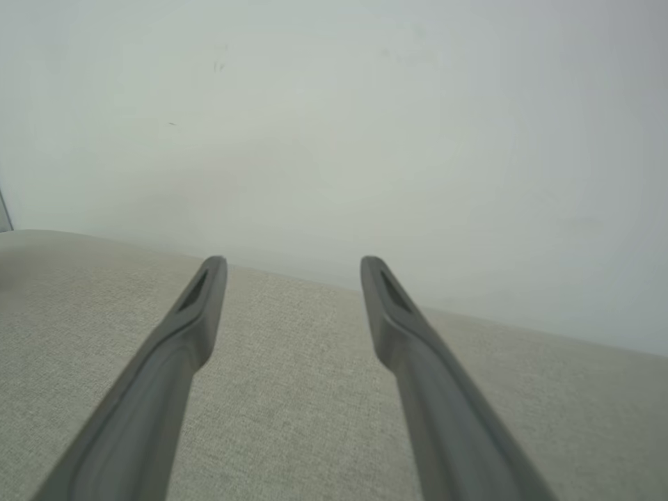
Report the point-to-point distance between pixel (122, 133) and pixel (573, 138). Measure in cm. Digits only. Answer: 73.5
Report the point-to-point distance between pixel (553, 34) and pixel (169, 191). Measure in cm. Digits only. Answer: 63.8
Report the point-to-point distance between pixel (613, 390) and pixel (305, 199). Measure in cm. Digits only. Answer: 43.7
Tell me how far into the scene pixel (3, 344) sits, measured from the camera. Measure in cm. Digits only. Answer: 25.3
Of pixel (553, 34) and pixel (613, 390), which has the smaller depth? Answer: pixel (613, 390)
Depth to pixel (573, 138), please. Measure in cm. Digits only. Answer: 44.8
